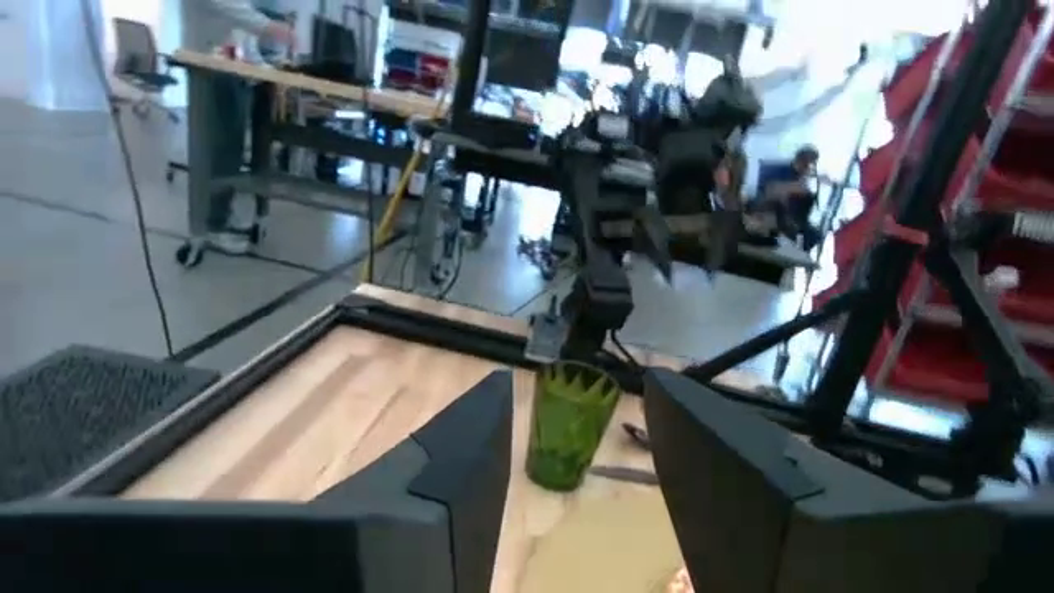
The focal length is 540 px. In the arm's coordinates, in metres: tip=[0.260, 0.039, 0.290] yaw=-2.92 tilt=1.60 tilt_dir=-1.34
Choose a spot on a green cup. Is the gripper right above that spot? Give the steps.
Green cup: pixel (577, 389)
Where the gripper would land: below the picture
Gap right in the picture: about 0.070 m
Gap up in the picture: about 0.390 m
Picture right, in the arm's axes = (cos(yaw), sin(yaw)) = (cos(-2.92), sin(-2.92)) = (-0.976, -0.220)
Picture up, in the arm's axes = (-sin(yaw), cos(yaw)) = (0.220, -0.976)
Move = gap right * picture right + gap up * picture up = 0.070 * (-0.976, -0.220) + 0.390 * (0.220, -0.976) = (0.017, -0.396) m
Target = tip + move = (0.260, 0.039) + (0.017, -0.396) = (0.277, -0.357) m
Distance to move = sqrt(0.017^2 + (-0.396)^2) = 0.396 m
Lined up (within 0.02 m)? 0.396 >= 0.02, so no
